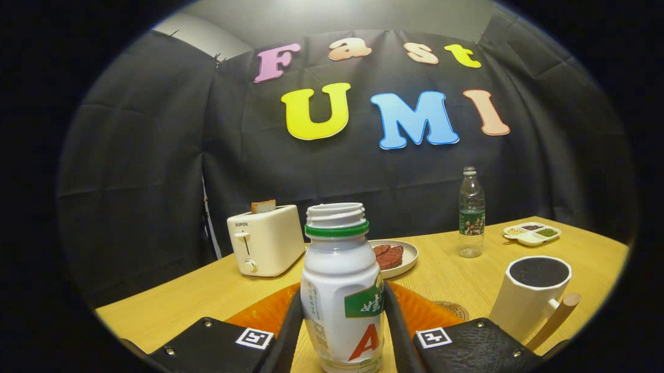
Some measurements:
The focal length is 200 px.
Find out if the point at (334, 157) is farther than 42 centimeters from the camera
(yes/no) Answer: Yes.
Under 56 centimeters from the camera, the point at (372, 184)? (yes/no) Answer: No.
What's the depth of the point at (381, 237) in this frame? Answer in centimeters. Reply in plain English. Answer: The point at (381, 237) sits 74.7 centimeters from the camera.
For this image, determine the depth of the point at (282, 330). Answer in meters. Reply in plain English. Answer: In this image, the depth of the point at (282, 330) is roughly 0.070 meters.
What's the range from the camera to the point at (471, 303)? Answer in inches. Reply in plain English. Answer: In camera coordinates, the point at (471, 303) has a depth of 7.1 inches.
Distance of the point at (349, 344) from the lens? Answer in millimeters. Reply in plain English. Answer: From the viewpoint of this photo, the point at (349, 344) is 84 millimeters away.
